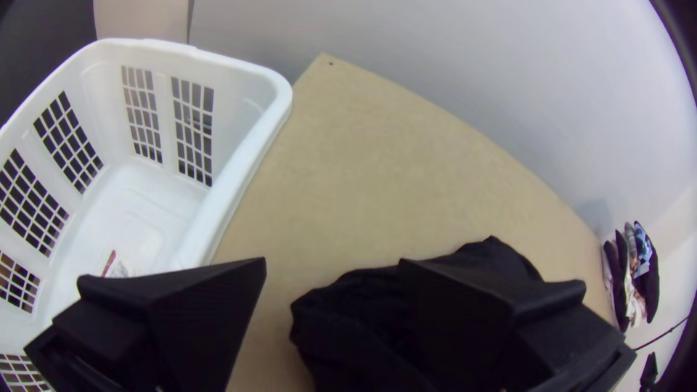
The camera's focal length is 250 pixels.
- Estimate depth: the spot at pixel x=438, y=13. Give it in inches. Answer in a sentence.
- The z-distance from the camera to the spot at pixel x=438, y=13 is 12.8 inches.
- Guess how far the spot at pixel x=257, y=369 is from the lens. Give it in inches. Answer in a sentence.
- The depth of the spot at pixel x=257, y=369 is 4.8 inches.
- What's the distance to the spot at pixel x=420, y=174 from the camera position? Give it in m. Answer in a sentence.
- The camera is separated from the spot at pixel x=420, y=174 by 0.253 meters.
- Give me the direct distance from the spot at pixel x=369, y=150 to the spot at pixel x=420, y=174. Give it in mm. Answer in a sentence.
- The spot at pixel x=369, y=150 and the spot at pixel x=420, y=174 sit about 61 millimeters from each other.
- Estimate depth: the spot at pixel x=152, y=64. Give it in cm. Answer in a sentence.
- The z-distance from the camera to the spot at pixel x=152, y=64 is 24.0 centimeters.
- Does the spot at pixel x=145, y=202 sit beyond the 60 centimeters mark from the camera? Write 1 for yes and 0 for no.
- 0
